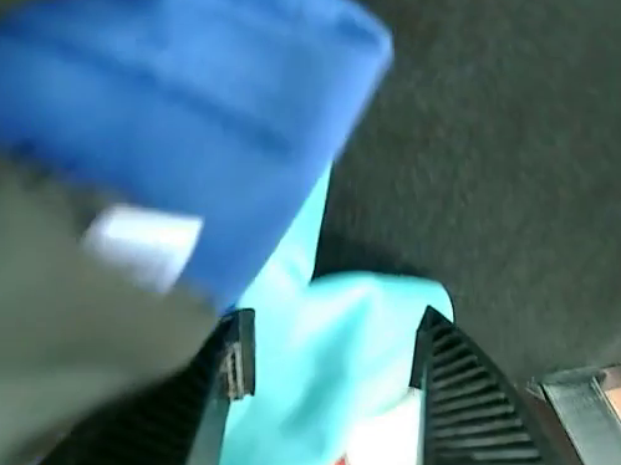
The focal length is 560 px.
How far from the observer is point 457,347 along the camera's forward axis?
4.33 inches

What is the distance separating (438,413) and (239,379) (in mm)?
45

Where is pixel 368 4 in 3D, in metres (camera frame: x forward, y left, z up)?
(0.116, -0.012, 0.046)

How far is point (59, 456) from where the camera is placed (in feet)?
0.274

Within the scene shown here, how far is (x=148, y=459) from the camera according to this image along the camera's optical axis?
84 millimetres

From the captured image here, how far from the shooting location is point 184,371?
4.16 inches

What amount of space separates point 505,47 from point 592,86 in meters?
0.031

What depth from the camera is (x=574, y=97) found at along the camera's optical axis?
0.146 m

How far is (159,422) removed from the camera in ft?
0.303

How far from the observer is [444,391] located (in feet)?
0.322

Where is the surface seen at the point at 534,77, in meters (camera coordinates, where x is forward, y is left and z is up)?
(0.139, -0.054, 0.038)

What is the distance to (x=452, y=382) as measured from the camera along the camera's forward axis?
10.0 centimetres
